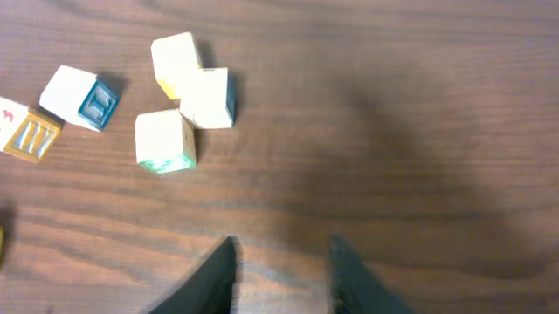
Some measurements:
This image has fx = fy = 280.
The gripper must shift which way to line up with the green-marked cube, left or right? left
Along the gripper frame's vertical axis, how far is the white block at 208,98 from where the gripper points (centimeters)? up by 2.8 cm
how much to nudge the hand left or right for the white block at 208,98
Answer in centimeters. left by 4.6 cm
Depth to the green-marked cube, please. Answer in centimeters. about 17.5 cm
